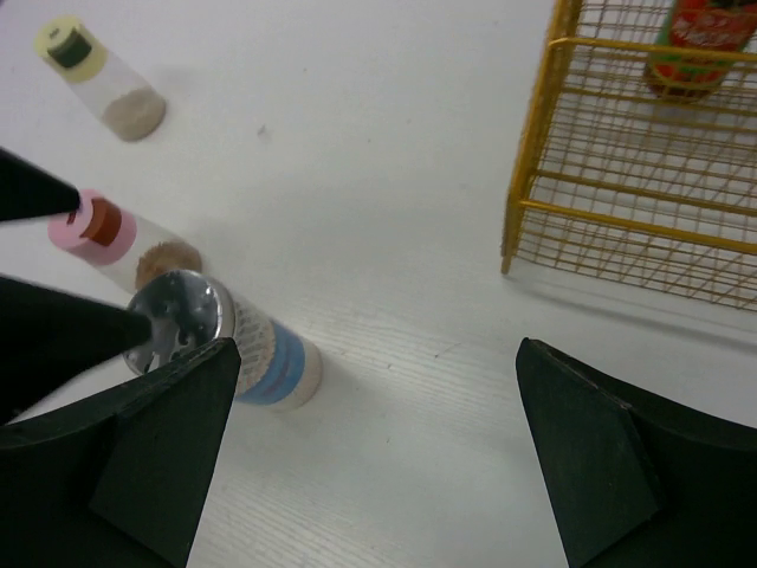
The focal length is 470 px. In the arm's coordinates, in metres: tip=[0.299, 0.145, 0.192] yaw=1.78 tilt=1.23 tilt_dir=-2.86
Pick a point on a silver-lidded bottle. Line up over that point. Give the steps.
Silver-lidded bottle: at (258, 348)
Where the gripper would land: (434, 409)
Gap right in the image ≈ -0.085 m
Gap up in the image ≈ 0.024 m
Image right, in the arm's axes = (cos(yaw), sin(yaw)) = (cos(1.78), sin(1.78)) = (-0.208, 0.978)
Image up, in the arm's axes = (-sin(yaw), cos(yaw)) = (-0.978, -0.208)
Move = gap right × image right + gap up × image up = -0.085 × (-0.208, 0.978) + 0.024 × (-0.978, -0.208) = (-0.006, -0.088) m
Target = tip + move = (0.299, 0.145) + (-0.006, -0.088) = (0.293, 0.057) m
Length of the move = √((-0.006)² + (-0.088)²) = 0.088 m
Lined up before moving (within 0.02 m)? 0.088 ≥ 0.02, so no
